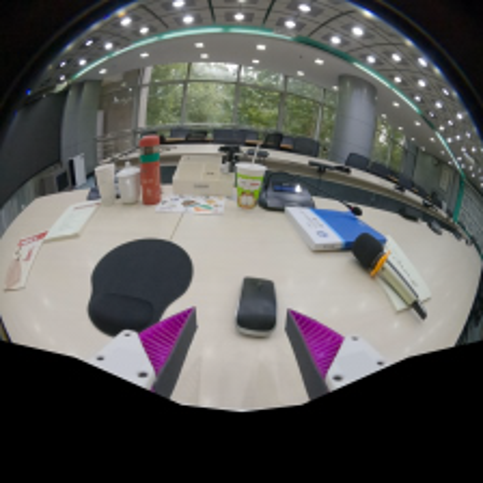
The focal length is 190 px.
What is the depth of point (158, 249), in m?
0.37
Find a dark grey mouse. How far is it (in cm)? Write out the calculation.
Pixel: (257, 307)
Opposite edges: (239, 305), (274, 309)
Size in the image = √((274 - 239)² + (309 - 305)²) = 35 px
Physical size ≈ 4.9 cm
Distance from the camera = focal length × physical size / size in the image = 190 × 4.9 / 35 = 26.6 cm
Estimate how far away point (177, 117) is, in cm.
403.4
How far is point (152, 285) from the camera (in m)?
0.29
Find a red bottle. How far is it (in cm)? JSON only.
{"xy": [149, 171], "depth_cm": 49.9}
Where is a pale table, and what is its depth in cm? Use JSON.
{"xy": [227, 249], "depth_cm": 40.4}
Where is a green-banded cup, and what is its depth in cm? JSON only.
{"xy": [253, 186], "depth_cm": 52.2}
